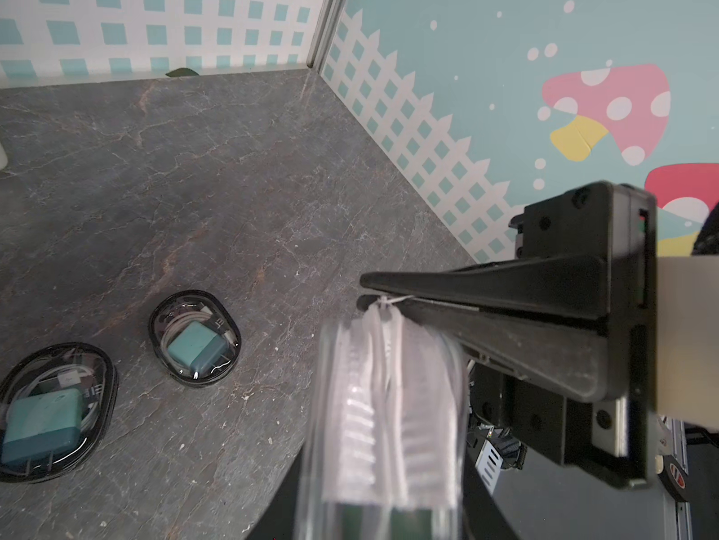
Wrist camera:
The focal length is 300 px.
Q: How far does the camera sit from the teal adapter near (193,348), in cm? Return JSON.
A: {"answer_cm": 35.1}
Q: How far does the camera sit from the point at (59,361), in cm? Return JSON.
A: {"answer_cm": 30.3}
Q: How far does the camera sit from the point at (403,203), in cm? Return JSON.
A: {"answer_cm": 67.0}
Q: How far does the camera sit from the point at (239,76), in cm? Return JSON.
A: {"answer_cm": 62.1}
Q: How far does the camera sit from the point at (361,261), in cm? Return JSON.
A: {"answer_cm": 54.6}
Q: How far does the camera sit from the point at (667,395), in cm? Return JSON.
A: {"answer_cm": 9.2}
